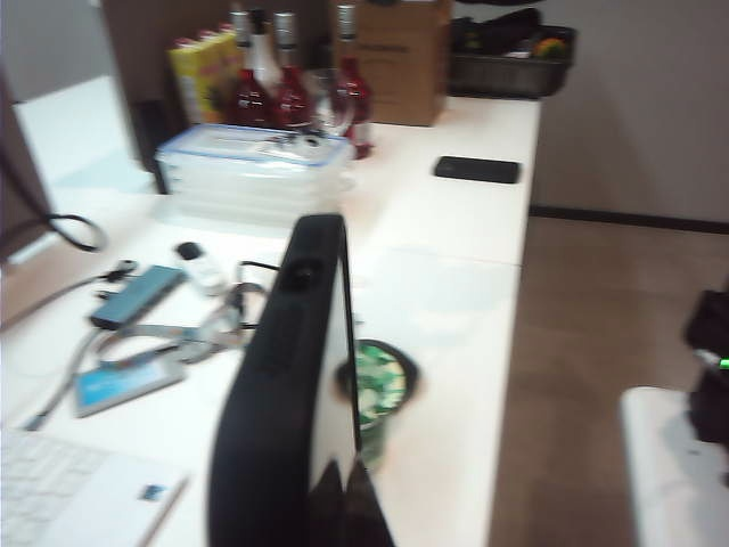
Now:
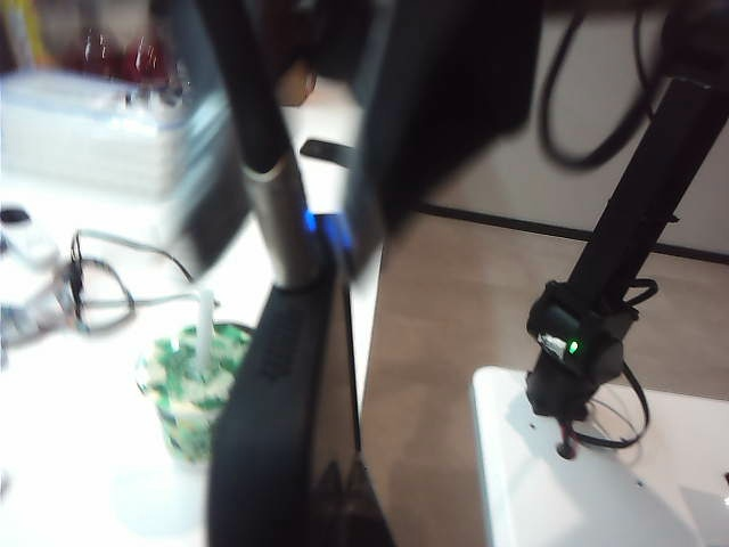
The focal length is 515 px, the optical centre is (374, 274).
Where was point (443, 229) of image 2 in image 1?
[585, 234]
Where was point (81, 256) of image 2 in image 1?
[243, 283]
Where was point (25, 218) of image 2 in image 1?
[199, 251]
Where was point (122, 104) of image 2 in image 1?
[273, 148]
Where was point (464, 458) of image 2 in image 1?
[616, 481]
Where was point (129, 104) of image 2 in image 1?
[279, 147]
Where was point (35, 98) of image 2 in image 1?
[203, 149]
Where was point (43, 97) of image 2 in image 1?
[209, 148]
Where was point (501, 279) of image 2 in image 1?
[655, 286]
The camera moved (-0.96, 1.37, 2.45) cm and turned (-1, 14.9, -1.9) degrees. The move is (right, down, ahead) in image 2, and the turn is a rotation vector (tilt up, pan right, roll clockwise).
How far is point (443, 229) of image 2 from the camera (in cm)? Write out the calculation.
In image 1: (585, 234)
Lens distortion: small
Corrected for the turn = (585, 234) rotated by (1, -14.9, 1.9) degrees = (442, 232)
Disparity in y = 232 - 229 = 3 px, too small to triangulate
Depth ≈ 245.8 cm
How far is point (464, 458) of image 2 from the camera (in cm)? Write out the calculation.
In image 1: (616, 481)
Lens distortion: small
Corrected for the turn = (616, 481) rotated by (1, -14.9, 1.9) degrees = (460, 460)
Disparity in x = 460 - 464 = -4 px, too small to triangulate
Depth ≈ 139.6 cm
